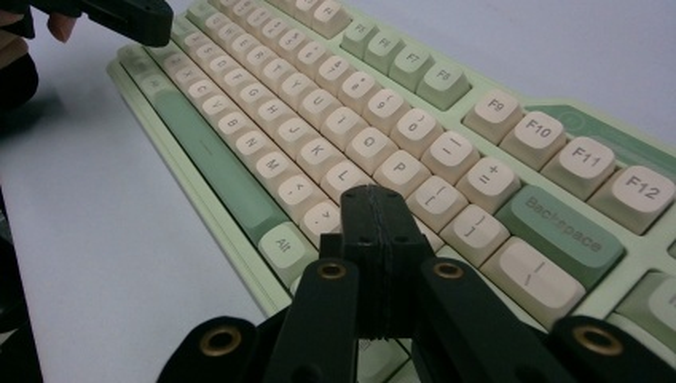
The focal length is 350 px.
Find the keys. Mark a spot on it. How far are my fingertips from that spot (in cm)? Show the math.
Where the fingertips would meet: pixel (364, 211), depth ≈ 11.2 cm
Keys: pixel (415, 192), depth ≈ 13.6 cm
Ahead = object depth − fingertip depth = 13.6 − 11.2 = 2.4 cm
Right of the fingertips ≈ 2.2 cm
Down from the fingertips ≈ -0.6 cm
Straight-line distance = √(ahead² + right² + down²) = √(2.4² + 2.2² + (-0.6)²) = 3.3 cm
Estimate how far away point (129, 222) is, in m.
0.191
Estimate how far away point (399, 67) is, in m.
0.167
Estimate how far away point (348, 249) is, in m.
0.073
